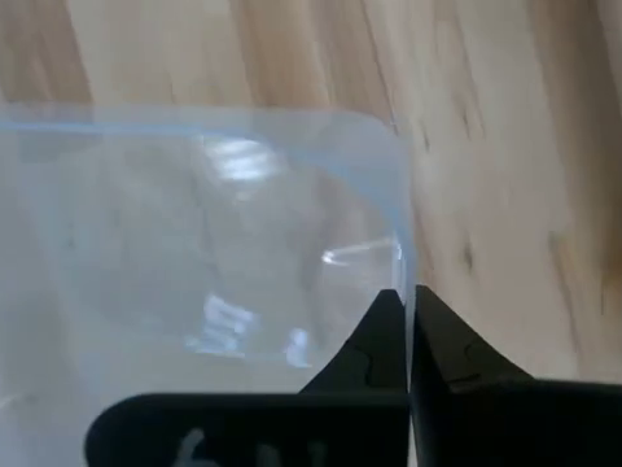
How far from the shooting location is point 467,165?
24.9cm

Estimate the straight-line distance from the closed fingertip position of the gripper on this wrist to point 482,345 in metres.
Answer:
0.04

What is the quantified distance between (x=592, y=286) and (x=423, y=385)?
0.24 metres

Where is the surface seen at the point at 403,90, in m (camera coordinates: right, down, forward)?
(0.056, -0.086, 0.249)

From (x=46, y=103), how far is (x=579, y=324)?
348 mm

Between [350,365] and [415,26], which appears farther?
[415,26]

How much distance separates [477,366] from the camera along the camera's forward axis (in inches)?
2.47

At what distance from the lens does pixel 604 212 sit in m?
0.25

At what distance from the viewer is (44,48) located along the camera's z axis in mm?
257

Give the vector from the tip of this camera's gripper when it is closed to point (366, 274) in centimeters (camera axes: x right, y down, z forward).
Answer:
(1.1, 0.6, 14.5)

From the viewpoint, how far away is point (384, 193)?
251 mm

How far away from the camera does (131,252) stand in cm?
25.8

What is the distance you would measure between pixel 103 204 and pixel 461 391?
24.9 centimetres

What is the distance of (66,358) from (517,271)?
0.28 metres

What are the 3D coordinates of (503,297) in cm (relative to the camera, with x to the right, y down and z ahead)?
(12.0, 4.0, 25.1)

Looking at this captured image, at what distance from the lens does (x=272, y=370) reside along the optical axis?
25.7 centimetres

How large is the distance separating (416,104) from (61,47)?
208 mm

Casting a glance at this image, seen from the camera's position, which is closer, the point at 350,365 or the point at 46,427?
the point at 350,365

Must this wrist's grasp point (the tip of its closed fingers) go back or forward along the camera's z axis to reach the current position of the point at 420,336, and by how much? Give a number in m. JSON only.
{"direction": "back", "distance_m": 0.031}

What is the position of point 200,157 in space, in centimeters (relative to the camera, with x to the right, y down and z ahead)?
(-6.4, -4.4, 25.5)

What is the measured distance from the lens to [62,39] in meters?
0.26

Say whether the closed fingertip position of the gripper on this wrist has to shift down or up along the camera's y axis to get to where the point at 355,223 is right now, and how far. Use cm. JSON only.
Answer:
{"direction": "up", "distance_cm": 2.5}

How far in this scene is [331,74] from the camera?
0.25m

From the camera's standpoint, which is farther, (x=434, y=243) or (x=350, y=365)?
(x=434, y=243)

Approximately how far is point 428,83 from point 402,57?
2.2 cm
